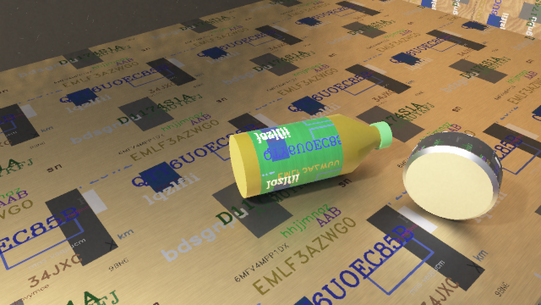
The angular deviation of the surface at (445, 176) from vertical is 0°.
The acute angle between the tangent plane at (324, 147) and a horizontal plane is 50°.
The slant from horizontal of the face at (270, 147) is 30°.
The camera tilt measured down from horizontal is 38°.
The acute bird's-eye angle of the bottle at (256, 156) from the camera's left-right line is 19°.
